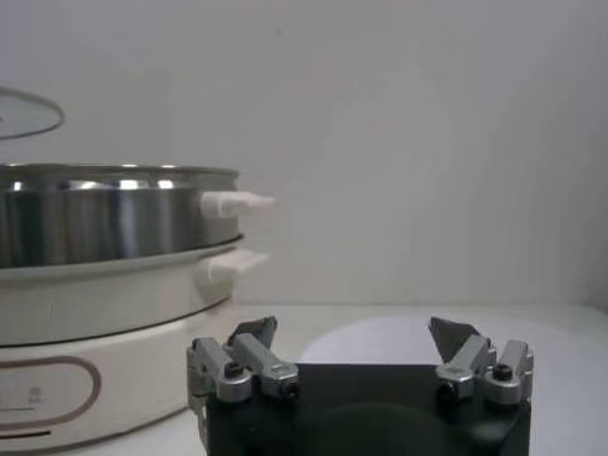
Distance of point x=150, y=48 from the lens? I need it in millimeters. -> Maybe 725 mm.
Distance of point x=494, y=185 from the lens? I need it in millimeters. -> Maybe 666 mm.
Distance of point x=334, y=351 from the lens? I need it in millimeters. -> Maybe 450 mm.
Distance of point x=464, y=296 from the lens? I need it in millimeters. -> Maybe 699 mm.
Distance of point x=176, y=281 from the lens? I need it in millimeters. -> Maybe 373 mm.
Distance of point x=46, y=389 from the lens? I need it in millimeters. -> Maybe 324 mm.
